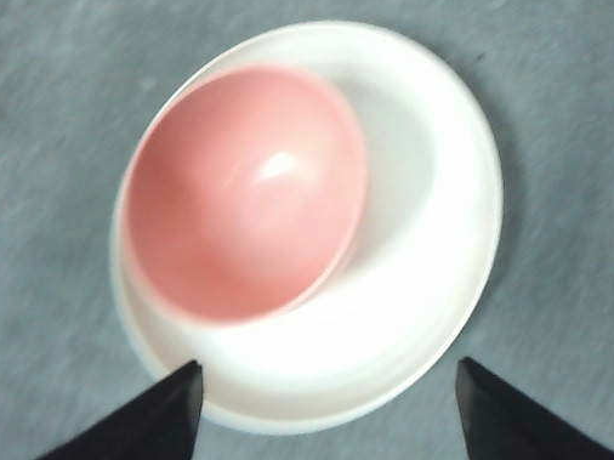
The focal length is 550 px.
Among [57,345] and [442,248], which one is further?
[57,345]

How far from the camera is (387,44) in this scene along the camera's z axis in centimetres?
28.1

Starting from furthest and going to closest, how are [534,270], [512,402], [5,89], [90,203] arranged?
[5,89] → [90,203] → [534,270] → [512,402]

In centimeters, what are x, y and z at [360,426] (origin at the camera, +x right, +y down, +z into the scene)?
(2.6, 9.4, 25.9)

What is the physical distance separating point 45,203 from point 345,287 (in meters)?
0.20

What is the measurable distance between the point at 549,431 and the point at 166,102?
0.30 metres

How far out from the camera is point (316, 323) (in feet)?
0.90

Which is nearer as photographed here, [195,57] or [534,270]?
[534,270]

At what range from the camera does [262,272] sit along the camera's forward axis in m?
0.29

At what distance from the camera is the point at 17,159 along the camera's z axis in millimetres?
366

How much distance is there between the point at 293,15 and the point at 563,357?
23.7 centimetres

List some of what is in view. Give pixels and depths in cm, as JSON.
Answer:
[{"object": "bowl", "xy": [248, 193], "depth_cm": 30.6}, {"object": "plate", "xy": [427, 225], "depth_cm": 26.5}]

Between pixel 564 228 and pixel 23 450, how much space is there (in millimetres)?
313

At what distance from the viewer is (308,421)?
0.800 feet

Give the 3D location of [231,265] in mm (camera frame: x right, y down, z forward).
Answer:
(-40, 19, 289)

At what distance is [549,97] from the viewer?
0.27 metres

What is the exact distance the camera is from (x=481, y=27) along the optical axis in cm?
28.7

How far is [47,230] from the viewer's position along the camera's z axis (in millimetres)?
345
